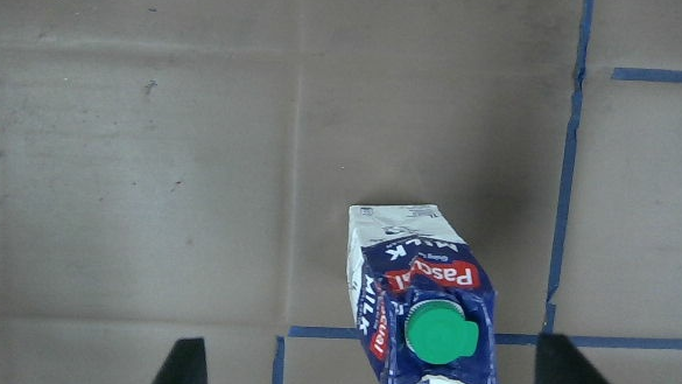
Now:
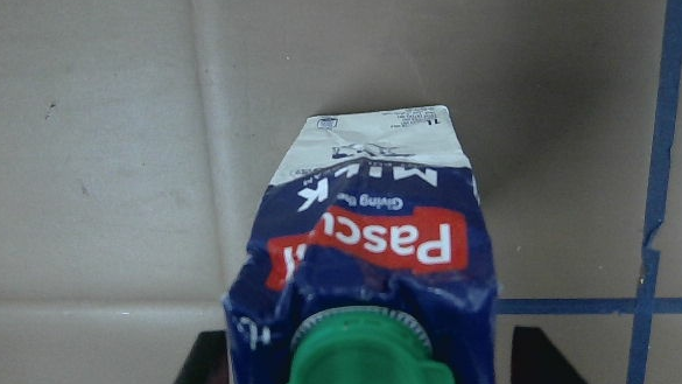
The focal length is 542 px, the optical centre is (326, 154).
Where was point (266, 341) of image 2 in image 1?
[401, 312]
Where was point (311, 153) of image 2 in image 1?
[371, 230]
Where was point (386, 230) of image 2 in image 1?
[441, 270]
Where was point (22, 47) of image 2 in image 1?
[166, 143]
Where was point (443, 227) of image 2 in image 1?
[466, 269]
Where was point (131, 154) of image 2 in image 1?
[227, 219]
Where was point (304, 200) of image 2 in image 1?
[391, 255]
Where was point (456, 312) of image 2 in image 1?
[478, 302]
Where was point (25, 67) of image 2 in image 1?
[164, 155]
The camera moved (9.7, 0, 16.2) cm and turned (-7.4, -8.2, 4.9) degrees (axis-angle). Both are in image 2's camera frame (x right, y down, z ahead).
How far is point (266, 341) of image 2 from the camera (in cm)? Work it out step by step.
In image 1: (401, 312)
Lens distortion: small
Without the rotation = (401, 312) rotated by (7.4, 8.2, -4.9) degrees = (489, 232)
Shift in x = 489 - 266 = 223 px
Pixels from centre = 489 - 326 = 163 px
Depth = (focal length × move right - pixels from centre × move ahead) / shift = (542 × 9.7 - 163 × 16.2) / 223 = (5257.4 - 2640.6) / 223 = 2616.8 / 223 = 11.7 cm
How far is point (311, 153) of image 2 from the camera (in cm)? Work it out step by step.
In image 1: (371, 230)
Lens distortion: small
Without the rotation = (371, 230) rotated by (7.4, 8.2, -4.9) degrees = (453, 153)
Shift in x = 453 - 311 = 142 px
Pixels from centre = 453 - 326 = 127 px
Depth = (focal length × move right - pixels from centre × move ahead) / shift = (542 × 9.7 - 127 × 16.2) / 142 = (5257.4 - 2057.4) / 142 = 3200 / 142 = 22.5 cm
